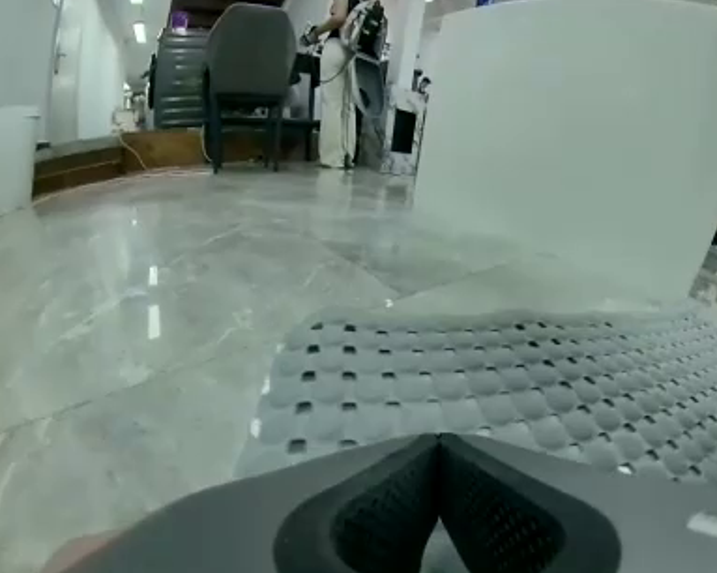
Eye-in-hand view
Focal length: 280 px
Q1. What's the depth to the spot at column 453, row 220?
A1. About 27.9 inches.

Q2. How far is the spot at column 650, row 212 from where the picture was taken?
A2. About 12.5 inches.

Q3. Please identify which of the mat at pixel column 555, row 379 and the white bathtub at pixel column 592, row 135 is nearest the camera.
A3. The mat.

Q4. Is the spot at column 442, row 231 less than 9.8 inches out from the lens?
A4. No.

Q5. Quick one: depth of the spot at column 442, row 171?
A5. About 28.1 inches.

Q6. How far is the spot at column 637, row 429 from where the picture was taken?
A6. About 5.1 inches.

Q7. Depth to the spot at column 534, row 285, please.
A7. About 14.1 inches.

